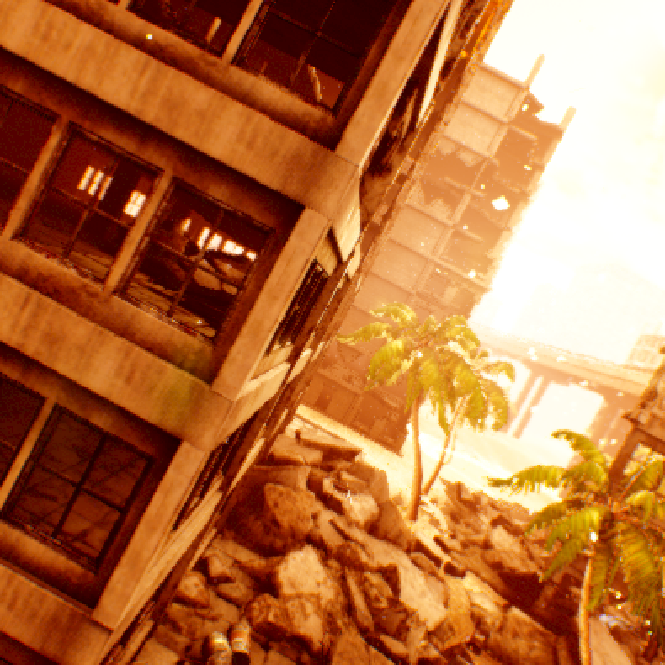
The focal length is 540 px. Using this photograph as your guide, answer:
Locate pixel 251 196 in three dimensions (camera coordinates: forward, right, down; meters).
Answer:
(6.21, -0.93, -1.58)

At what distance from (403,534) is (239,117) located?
18303 mm

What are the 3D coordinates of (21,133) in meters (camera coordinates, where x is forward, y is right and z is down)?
(21.95, -12.68, -8.10)

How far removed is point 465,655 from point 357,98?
56.5 feet

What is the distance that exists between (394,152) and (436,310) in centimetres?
3423

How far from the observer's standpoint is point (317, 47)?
10044mm

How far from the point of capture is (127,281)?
251 inches

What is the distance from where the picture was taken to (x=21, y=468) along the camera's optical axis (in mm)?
6447

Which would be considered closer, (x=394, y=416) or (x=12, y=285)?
(x=12, y=285)

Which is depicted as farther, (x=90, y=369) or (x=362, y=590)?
(x=362, y=590)

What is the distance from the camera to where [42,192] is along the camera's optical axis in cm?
640

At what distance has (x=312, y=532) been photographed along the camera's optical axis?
17.7 m

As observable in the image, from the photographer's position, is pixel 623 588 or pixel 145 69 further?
pixel 623 588

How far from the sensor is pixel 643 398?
21088 millimetres

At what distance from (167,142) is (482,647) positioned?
20.2 m

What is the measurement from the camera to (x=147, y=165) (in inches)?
249

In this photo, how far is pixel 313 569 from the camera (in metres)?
15.4

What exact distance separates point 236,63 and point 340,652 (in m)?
12.1

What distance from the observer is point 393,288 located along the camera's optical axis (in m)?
44.2

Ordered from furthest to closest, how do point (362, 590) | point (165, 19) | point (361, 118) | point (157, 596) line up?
point (362, 590)
point (165, 19)
point (157, 596)
point (361, 118)

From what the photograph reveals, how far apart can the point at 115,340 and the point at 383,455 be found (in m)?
37.2

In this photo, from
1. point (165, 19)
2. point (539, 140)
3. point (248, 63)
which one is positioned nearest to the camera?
point (165, 19)

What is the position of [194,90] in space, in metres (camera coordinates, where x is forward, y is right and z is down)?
(6.08, -1.56, -2.74)
